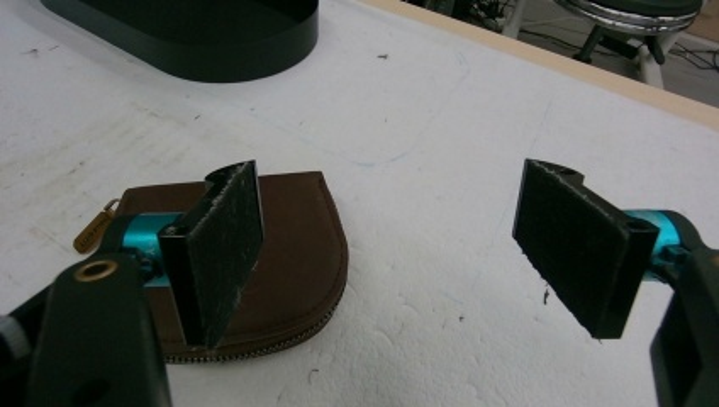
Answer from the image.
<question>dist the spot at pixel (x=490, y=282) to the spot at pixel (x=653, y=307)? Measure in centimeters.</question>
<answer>Around 8.3 cm.</answer>
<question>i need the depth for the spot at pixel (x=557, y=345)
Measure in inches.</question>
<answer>Around 6.7 in.</answer>
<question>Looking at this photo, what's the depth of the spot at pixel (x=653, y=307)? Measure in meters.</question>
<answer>Around 0.185 m.</answer>
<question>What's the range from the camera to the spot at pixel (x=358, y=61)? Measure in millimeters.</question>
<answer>Around 309 mm.</answer>
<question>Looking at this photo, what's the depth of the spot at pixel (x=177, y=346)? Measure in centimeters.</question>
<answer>Around 13.8 cm.</answer>
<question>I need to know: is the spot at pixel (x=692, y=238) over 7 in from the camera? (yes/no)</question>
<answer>No.</answer>
